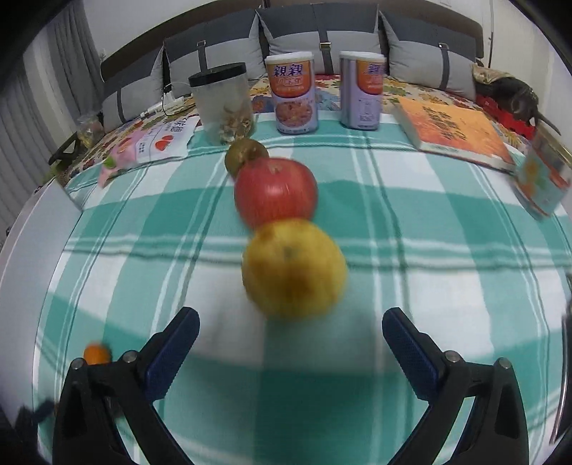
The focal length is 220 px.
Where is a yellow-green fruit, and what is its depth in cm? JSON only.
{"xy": [295, 270], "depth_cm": 11.1}
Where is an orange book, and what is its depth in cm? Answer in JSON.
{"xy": [443, 130], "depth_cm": 23.3}
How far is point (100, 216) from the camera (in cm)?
25.4
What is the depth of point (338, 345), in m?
0.131
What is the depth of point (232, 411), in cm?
11.1
